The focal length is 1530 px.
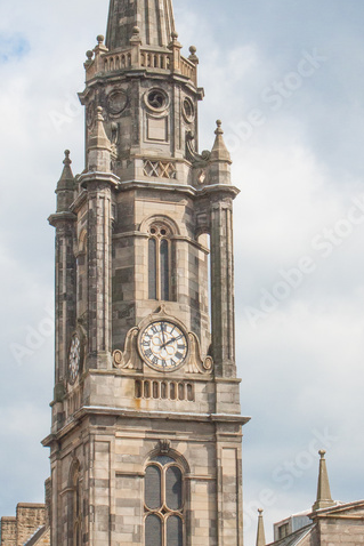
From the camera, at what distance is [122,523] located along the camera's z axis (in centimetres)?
5399

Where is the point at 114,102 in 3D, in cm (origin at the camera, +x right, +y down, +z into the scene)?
(-267, -676, 6069)

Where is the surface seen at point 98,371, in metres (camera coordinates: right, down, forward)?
(-3.00, 3.55, 54.90)

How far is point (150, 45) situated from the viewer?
61081mm

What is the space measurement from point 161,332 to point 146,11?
13771 millimetres

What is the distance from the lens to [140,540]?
177 ft

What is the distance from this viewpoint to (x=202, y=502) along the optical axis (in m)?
55.1

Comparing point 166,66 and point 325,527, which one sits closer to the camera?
point 325,527

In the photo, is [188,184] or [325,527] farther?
[188,184]

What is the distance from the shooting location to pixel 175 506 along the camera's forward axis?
55.0 metres

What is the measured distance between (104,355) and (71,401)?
3560mm

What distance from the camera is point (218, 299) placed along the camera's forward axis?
57.7m

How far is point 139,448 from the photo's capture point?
54917 millimetres

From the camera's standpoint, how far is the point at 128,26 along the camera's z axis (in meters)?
61.7

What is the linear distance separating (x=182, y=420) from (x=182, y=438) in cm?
62

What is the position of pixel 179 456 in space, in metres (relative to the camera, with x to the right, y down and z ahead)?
(-0.08, 6.63, 55.26)

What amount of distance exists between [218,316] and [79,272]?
245 inches

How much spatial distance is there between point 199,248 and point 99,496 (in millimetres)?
11190

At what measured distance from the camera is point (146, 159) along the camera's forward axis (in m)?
59.1

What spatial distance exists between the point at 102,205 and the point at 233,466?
10886mm
